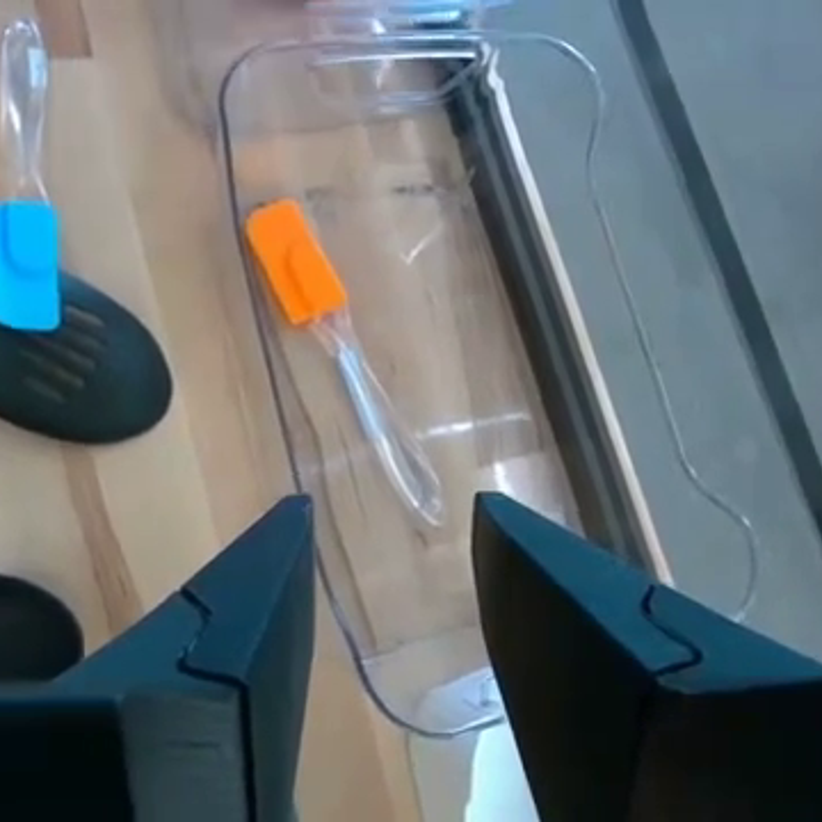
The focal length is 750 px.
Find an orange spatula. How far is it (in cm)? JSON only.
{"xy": [297, 263], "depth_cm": 36.3}
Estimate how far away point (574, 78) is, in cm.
160.6
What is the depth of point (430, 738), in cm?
33.7
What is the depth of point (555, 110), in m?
1.571
